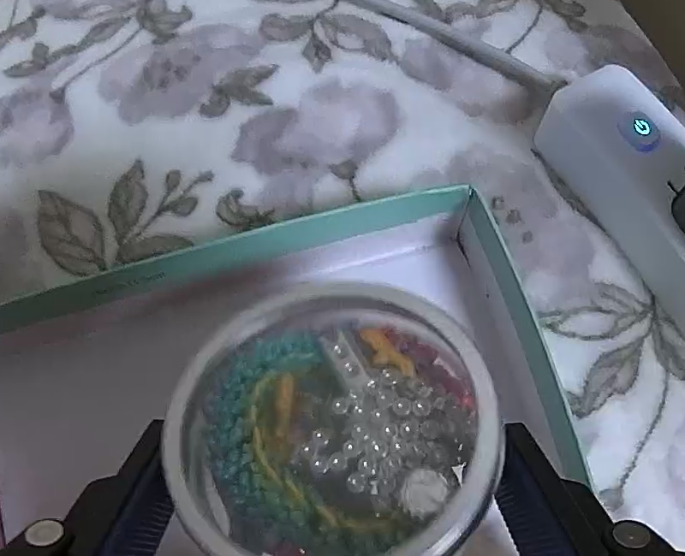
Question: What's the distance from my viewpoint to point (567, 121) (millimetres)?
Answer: 183 millimetres

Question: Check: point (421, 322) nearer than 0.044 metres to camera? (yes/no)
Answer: No

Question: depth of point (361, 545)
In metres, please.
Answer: 0.089 metres

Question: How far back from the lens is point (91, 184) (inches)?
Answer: 8.0 inches

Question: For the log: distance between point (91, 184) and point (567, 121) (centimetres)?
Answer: 19.4 centimetres

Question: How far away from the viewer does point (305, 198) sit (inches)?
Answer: 7.8 inches

